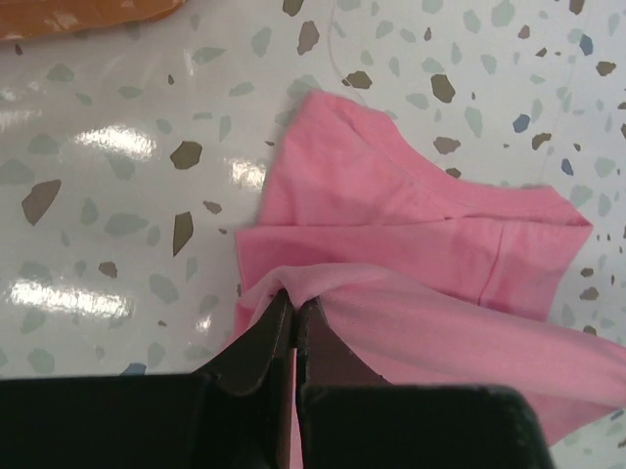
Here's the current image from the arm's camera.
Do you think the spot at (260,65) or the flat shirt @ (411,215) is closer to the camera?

spot at (260,65)

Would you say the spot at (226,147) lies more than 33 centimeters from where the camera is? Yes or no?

no

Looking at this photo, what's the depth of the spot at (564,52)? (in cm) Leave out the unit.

28.0

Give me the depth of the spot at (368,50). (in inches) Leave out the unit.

9.4

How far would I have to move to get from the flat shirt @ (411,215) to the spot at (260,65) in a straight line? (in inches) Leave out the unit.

5.3

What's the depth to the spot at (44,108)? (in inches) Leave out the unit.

7.8

